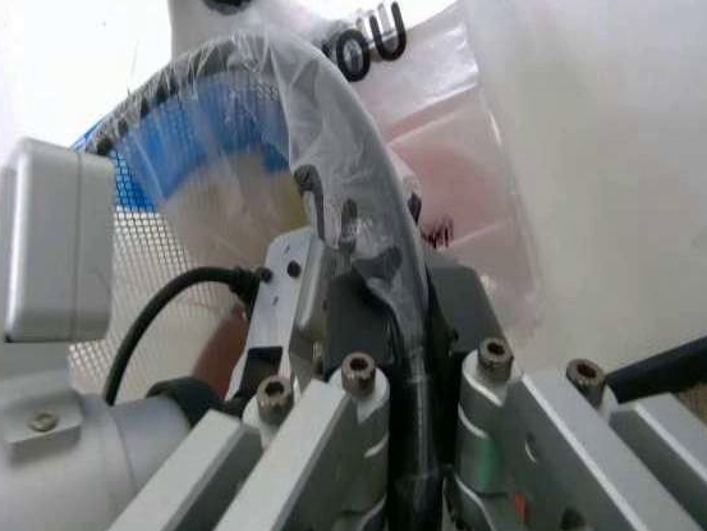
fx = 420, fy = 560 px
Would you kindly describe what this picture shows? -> A close-up view past a grey metal robot gripper shows clear plastic packaging with dark lettering and a white mesh container with something blue in it, against a pale surface.
what is distance of pixel (413, 280) to the camera
Use centimeters. Digits only. -> 11.0
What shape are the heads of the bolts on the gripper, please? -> The bolt heads are round, with a recessed socket in the top.
Please tell me whether the bag located at (325, 117) or pixel (356, 33) is farther from the camera. -> pixel (356, 33)
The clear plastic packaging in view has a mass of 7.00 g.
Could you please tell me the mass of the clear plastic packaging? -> The clear plastic packaging has a mass of 7.00 g.
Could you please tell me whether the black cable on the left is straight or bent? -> Bent in a curve
